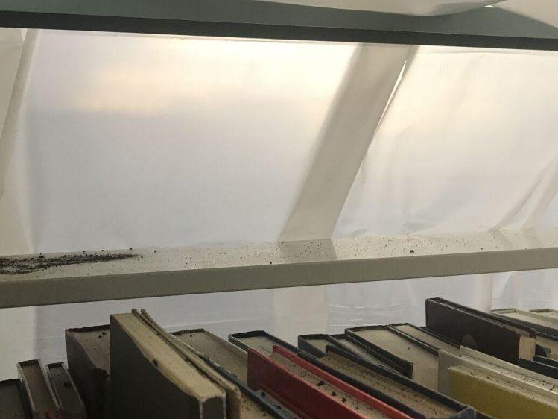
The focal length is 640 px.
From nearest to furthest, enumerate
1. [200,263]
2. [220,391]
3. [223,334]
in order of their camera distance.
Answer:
[220,391]
[200,263]
[223,334]

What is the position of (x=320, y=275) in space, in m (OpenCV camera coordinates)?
(0.04, 0.07, 0.66)

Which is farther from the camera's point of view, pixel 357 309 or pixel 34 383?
pixel 357 309

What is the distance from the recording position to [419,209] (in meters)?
1.25

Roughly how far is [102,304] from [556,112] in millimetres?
922

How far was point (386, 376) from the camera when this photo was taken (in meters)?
0.67

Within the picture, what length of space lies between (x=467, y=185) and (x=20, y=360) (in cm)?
88

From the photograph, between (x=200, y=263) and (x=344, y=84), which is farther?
(x=344, y=84)

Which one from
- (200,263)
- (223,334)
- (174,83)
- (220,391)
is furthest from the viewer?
(223,334)

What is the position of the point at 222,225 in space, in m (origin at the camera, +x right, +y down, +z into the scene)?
(-0.10, 0.03, 1.10)

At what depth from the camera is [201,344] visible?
2.82 ft

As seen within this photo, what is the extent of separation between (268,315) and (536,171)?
606mm

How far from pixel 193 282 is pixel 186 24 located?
264 millimetres

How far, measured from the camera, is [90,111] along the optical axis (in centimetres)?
96

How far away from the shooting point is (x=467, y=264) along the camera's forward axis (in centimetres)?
72

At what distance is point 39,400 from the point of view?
697mm

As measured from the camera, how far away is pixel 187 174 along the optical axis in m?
1.05

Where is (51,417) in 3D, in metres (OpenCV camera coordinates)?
(-0.21, 0.19, 0.56)

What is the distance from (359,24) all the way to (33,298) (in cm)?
44

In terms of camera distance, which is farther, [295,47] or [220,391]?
[295,47]

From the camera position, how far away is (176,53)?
0.98m

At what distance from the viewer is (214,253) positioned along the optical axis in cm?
78

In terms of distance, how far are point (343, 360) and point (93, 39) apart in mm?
569
